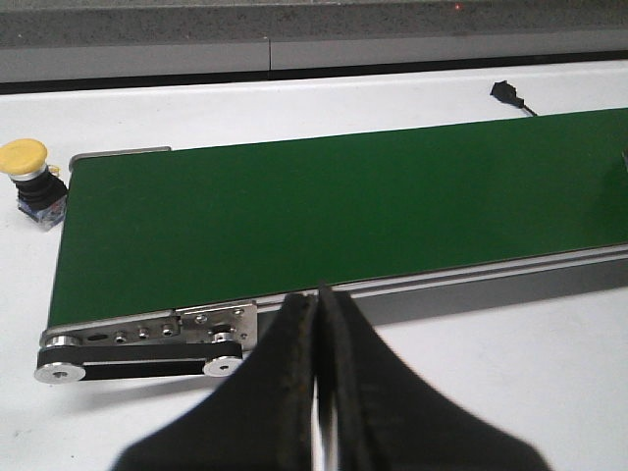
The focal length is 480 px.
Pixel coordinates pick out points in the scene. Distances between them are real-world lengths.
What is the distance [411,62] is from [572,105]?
0.660 feet

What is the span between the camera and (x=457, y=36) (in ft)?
1.94

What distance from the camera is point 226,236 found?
34.9 cm

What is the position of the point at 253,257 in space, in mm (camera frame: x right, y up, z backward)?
(-43, -31, -339)

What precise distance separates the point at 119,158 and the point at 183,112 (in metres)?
0.16

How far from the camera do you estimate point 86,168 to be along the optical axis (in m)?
0.38

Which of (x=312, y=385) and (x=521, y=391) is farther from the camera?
(x=521, y=391)

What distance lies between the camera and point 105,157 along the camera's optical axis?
39.2 cm

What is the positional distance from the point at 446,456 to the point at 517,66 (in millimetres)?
670

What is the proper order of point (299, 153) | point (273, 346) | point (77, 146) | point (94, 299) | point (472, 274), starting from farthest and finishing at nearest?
point (77, 146) > point (299, 153) > point (472, 274) > point (94, 299) > point (273, 346)

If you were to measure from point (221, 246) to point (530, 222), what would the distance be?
23.6cm

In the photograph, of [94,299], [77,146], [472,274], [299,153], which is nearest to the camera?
[94,299]

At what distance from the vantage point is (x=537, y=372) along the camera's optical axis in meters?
0.37

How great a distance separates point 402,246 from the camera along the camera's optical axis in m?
0.35

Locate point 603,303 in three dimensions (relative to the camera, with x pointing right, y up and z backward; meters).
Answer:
(0.246, -0.077, -0.413)

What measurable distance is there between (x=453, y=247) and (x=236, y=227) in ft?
0.53

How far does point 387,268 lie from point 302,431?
27.6 centimetres

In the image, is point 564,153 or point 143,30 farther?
point 143,30

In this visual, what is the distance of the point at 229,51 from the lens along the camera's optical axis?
1.814 feet

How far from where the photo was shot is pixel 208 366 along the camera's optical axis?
31.8 centimetres

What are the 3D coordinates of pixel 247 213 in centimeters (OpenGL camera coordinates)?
(-5.1, 0.0, -36.4)

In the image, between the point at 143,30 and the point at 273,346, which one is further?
the point at 143,30

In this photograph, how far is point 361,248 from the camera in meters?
0.35
